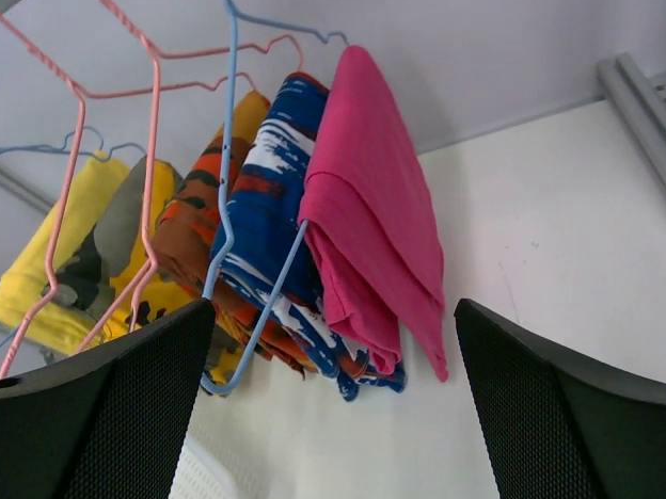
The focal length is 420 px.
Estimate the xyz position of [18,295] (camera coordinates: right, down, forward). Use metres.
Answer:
(-0.332, 0.049, 0.440)

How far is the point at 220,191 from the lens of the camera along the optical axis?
378 millimetres

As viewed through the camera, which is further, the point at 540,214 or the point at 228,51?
the point at 228,51

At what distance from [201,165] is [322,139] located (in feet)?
0.46

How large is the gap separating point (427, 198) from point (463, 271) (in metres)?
0.11

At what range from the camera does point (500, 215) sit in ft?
1.87

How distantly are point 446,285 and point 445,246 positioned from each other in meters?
0.06

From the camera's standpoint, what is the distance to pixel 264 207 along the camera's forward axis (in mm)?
336

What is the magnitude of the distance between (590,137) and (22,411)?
2.216 ft

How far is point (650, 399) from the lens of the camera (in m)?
0.06

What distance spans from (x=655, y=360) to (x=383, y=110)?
1.188 feet

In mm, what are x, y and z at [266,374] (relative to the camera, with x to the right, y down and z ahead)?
(-96, 182, 604)

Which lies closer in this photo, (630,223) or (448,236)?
(630,223)

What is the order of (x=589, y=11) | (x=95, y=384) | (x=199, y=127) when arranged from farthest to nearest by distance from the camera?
1. (x=199, y=127)
2. (x=589, y=11)
3. (x=95, y=384)

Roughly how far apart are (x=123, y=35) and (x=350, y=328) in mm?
544

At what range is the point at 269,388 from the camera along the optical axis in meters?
0.59

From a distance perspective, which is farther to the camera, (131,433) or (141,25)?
(141,25)

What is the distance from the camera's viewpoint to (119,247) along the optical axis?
0.47 m

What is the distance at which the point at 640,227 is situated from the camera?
1.550 ft

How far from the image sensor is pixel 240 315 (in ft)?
1.34

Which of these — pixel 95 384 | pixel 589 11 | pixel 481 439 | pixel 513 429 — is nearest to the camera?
pixel 95 384

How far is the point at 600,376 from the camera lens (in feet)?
0.26

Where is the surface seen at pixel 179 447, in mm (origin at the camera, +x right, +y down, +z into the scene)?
(-44, 57, 118)
